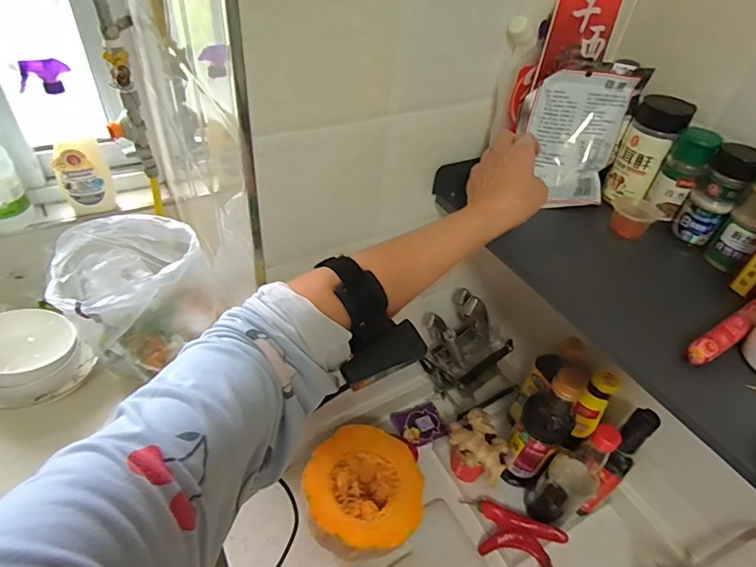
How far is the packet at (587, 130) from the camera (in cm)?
54.0
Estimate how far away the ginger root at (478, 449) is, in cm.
75.1
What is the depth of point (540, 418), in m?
0.697
